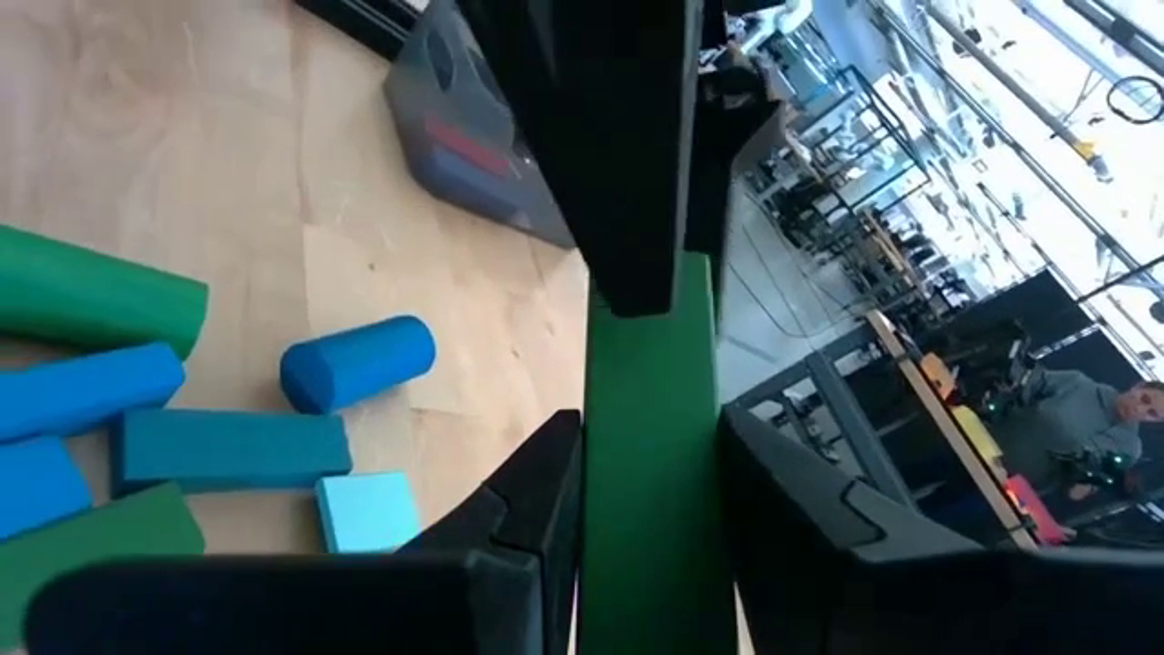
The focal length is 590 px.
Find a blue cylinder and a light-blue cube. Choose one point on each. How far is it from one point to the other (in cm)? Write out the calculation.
Blue cylinder: at (350, 364), depth ≈ 23.3 cm
Light-blue cube: at (370, 512), depth ≈ 21.6 cm
Gap in the image plane ≈ 5.5 cm
Depth gap = 23.3 − 21.6 = 1.7 cm
Distance = √(gap in the image plane² + depth gap²) = √(5.5² + 1.7²) = 5.8 cm
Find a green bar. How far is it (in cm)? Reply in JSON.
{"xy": [657, 601], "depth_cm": 8.7}
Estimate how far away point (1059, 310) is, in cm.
309.2
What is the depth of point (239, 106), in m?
0.30
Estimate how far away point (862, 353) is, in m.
2.66
